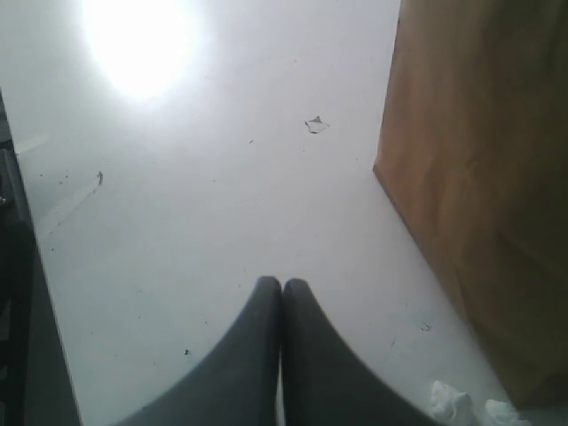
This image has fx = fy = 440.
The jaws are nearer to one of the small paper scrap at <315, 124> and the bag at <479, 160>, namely the bag.
